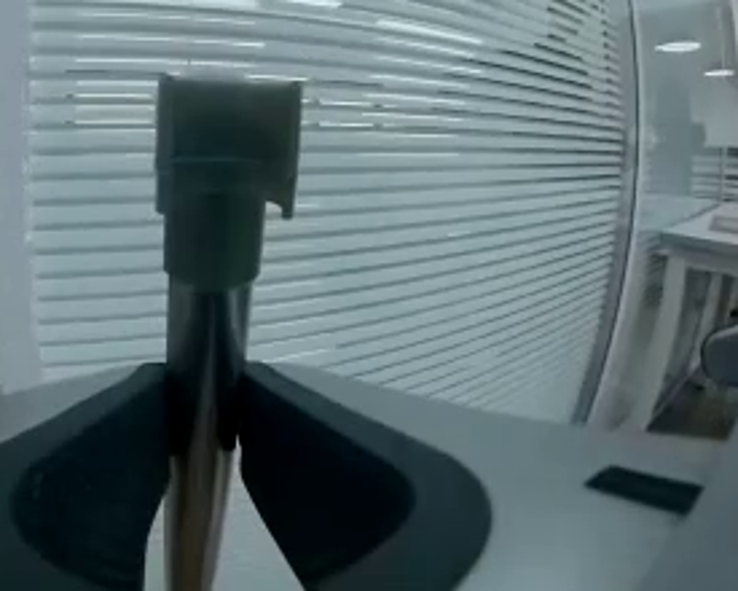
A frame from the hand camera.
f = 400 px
[request] depth of the thin handle
[reply] Roughly 8.3 cm from the viewpoint.
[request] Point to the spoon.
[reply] I don't see the spoon anywhere in the frame.
